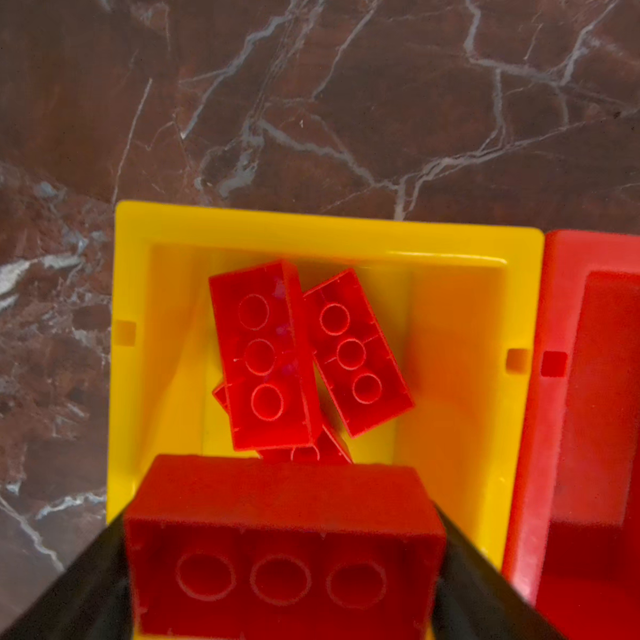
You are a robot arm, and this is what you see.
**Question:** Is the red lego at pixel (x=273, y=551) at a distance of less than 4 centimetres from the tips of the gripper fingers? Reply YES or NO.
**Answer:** YES

